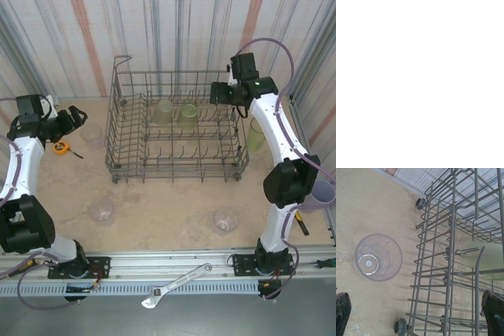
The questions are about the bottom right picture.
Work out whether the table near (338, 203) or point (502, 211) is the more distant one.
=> the table near (338, 203)
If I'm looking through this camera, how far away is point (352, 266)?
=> About 28.3 centimetres from the camera.
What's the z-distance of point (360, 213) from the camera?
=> About 32.0 centimetres.
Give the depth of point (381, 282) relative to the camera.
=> Close to 31.2 centimetres.
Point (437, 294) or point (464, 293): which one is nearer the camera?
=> Point (437, 294) is in front.
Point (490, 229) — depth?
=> Point (490, 229) sits about 64.1 centimetres away.
